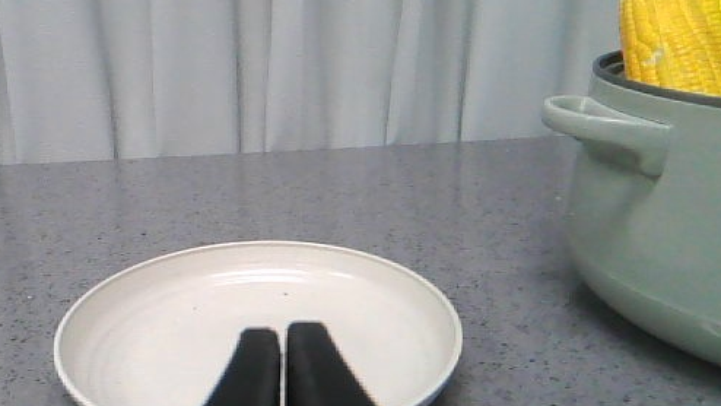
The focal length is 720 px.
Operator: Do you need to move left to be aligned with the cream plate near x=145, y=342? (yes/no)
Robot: yes
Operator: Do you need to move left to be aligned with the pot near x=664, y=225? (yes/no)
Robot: no
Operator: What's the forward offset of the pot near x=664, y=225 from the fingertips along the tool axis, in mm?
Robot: about 209mm
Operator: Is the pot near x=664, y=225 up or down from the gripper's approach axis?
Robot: down
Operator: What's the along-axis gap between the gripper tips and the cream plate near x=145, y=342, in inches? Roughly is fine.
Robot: about 9in
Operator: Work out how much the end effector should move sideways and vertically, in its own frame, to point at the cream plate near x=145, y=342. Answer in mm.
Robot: 68mm left, 143mm down
